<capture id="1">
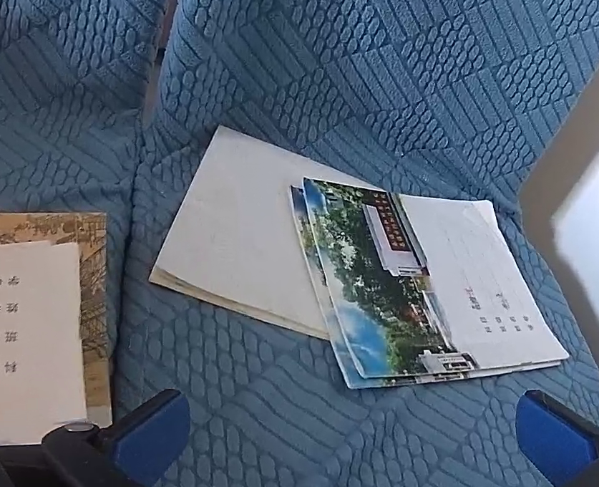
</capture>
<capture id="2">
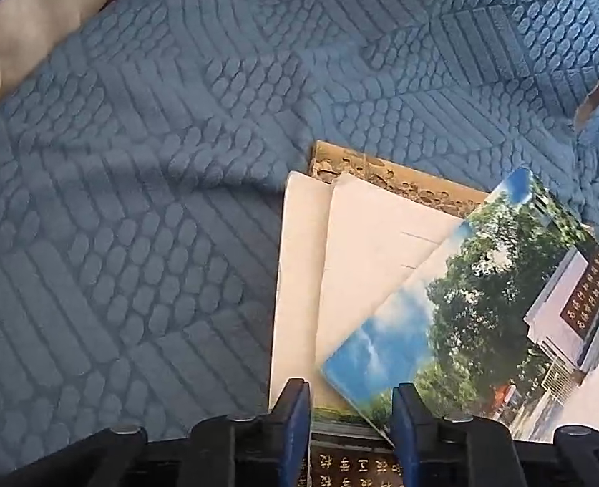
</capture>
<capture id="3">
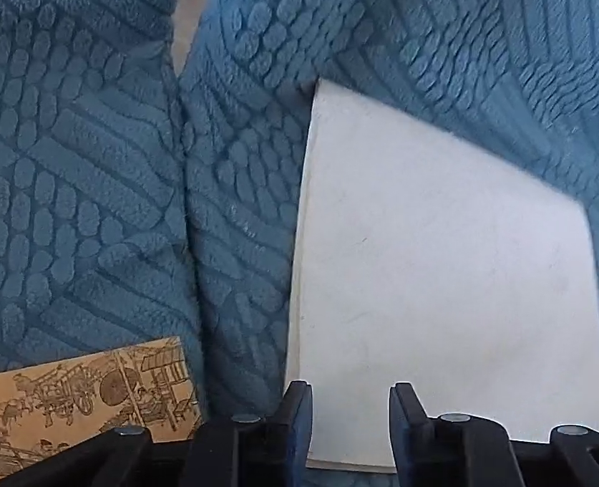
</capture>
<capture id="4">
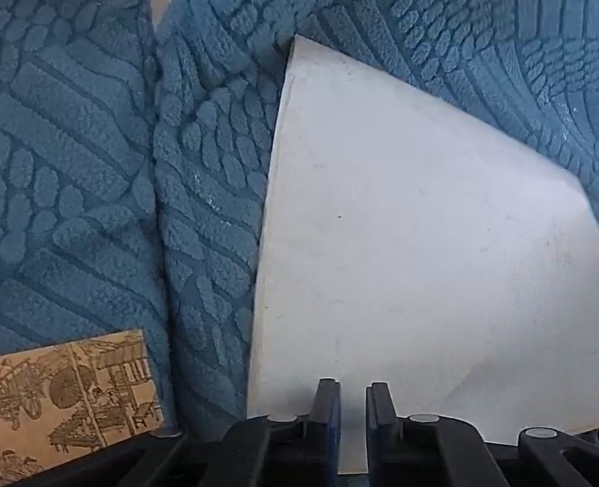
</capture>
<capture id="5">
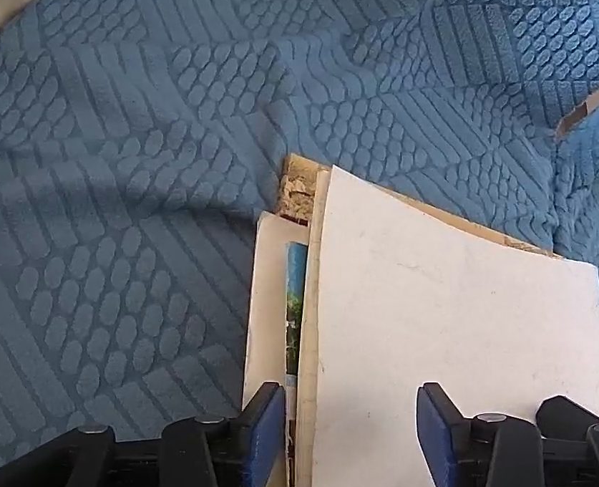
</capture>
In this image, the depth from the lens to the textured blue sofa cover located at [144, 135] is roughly twenty-three centimetres.
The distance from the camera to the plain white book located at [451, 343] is nineteen centimetres.
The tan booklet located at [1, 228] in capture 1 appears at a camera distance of twenty-nine centimetres.
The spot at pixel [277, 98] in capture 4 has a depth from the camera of twenty centimetres.
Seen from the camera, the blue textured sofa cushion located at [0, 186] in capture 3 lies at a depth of seventeen centimetres.
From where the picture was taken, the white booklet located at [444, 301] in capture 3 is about twenty-two centimetres away.
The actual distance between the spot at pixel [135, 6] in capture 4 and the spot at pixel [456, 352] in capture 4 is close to eighteen centimetres.
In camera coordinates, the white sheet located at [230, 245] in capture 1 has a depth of thirty-six centimetres.
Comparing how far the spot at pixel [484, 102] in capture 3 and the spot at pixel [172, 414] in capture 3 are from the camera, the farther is the spot at pixel [484, 102] in capture 3.
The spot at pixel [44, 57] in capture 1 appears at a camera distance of thirty-eight centimetres.
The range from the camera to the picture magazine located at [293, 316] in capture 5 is eighteen centimetres.
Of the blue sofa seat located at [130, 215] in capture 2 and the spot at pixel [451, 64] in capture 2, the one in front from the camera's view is the blue sofa seat located at [130, 215] in capture 2.
